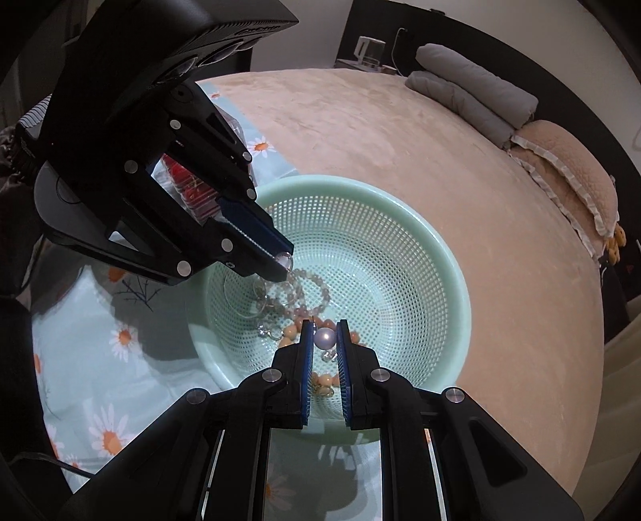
How far away from the viewer does the pearl earring at (324, 338) sit (centimeters)? Answer in JSON.

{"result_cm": 11.7}

How far into the scene is the surface at (284, 257), counting from the camera (centimeters)? Answer in JSON.

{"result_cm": 16.0}

Say the depth of the surface at (444, 385). Report lengths in centimeters. Answer in JSON.

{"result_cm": 13.2}

